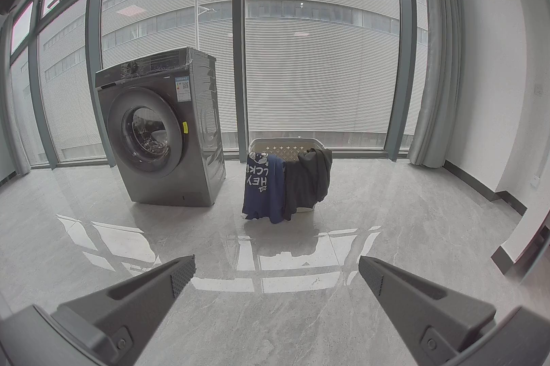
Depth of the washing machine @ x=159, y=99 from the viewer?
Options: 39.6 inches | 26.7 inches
26.7 inches
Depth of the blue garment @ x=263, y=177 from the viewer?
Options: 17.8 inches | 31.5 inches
31.5 inches
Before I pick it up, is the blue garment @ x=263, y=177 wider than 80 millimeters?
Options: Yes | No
Yes
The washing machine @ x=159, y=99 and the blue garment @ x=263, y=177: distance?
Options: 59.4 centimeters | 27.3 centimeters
59.4 centimeters
